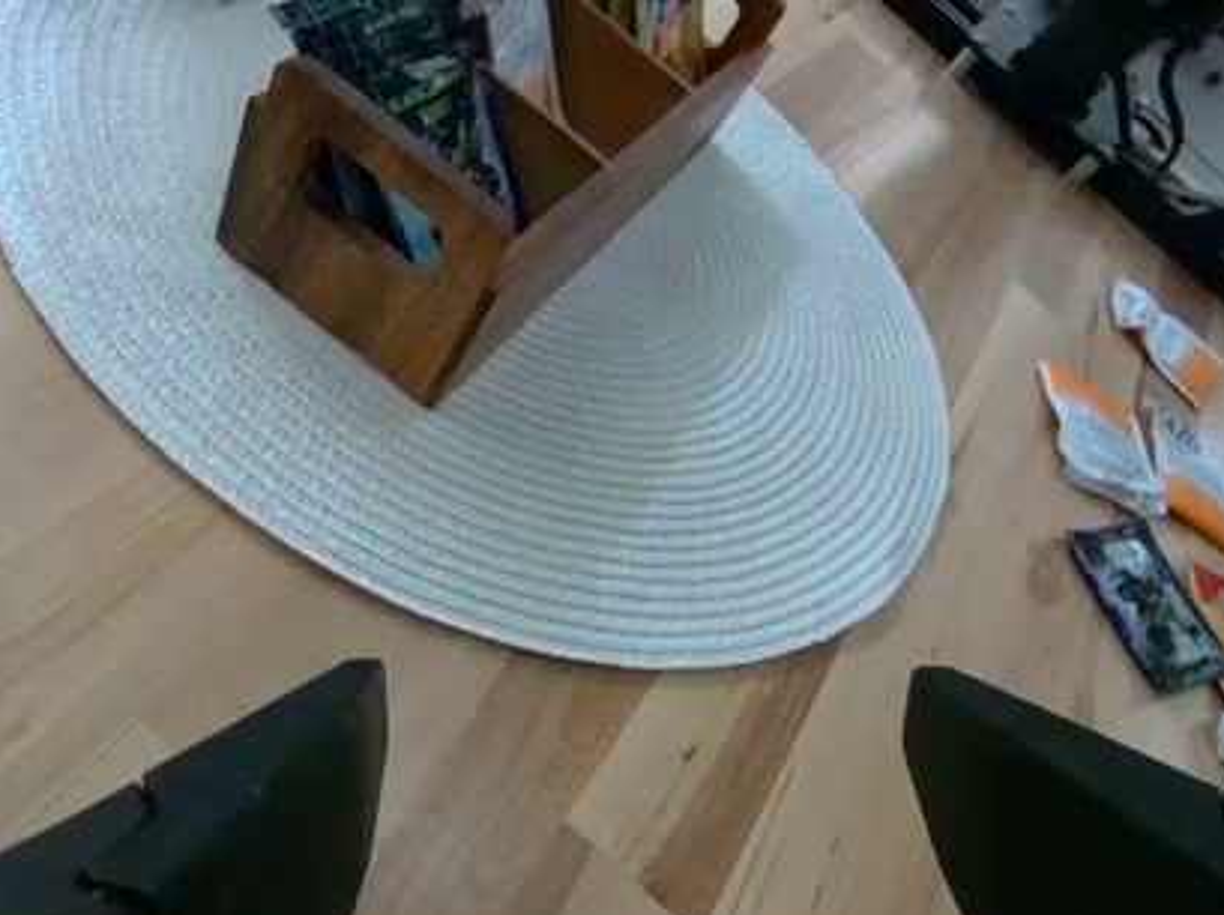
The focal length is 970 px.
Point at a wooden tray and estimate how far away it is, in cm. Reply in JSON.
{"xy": [423, 318], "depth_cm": 26.5}
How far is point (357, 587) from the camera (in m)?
0.244
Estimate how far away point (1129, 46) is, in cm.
61.5
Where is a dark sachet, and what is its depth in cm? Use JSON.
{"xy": [1132, 581], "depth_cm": 40.7}
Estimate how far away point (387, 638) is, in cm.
24.1
